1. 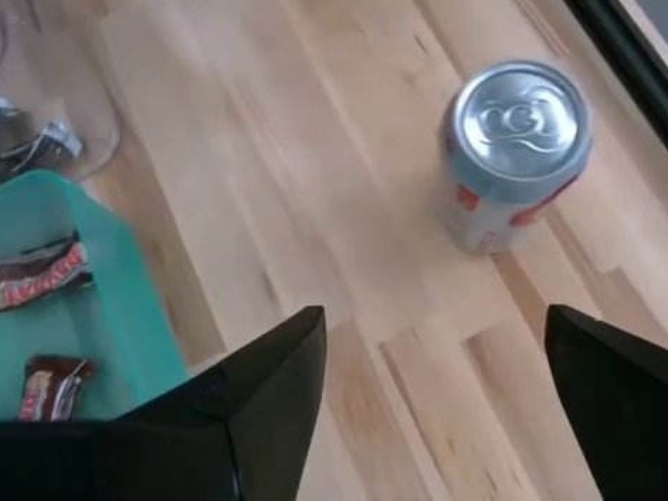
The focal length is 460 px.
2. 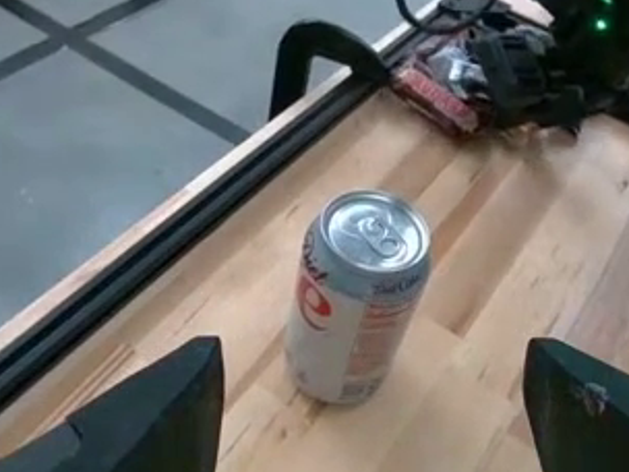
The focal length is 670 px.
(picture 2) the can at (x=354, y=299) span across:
2.4 inches
